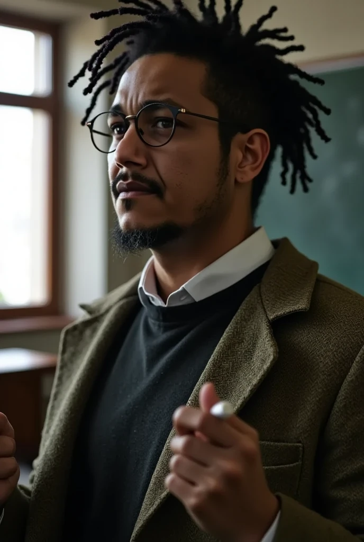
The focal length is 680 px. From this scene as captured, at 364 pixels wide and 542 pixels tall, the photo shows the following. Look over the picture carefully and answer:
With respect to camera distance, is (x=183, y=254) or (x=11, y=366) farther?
(x=11, y=366)

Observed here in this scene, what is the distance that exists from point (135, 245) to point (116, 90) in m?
0.47

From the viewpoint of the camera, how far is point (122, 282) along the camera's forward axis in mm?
3646

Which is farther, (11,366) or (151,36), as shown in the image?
(11,366)

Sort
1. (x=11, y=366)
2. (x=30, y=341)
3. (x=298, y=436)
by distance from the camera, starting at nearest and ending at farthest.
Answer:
(x=298, y=436)
(x=11, y=366)
(x=30, y=341)

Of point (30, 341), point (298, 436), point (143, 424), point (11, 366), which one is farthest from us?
point (30, 341)

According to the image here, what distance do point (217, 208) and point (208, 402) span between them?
2.01ft

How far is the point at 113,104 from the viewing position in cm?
136

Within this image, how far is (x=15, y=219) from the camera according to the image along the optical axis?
12.3ft

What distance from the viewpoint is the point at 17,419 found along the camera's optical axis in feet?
9.23

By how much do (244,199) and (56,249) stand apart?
2628mm

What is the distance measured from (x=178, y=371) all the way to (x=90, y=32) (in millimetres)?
2799

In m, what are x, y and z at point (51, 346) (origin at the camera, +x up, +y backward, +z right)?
(-0.40, -3.56, -0.69)

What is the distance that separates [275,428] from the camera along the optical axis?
1058 millimetres

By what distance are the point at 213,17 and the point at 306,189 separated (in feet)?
1.42

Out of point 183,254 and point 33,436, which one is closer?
point 183,254

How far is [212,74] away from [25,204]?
2.62m

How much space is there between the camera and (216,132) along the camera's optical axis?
4.35 feet

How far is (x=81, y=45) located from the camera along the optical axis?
364 centimetres

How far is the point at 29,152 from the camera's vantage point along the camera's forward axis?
3.79 m

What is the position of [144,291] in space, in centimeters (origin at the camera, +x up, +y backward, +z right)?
(-4, -140, -8)

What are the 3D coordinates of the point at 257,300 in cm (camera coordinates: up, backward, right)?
(-5, -121, 13)

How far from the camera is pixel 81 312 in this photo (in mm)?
3758
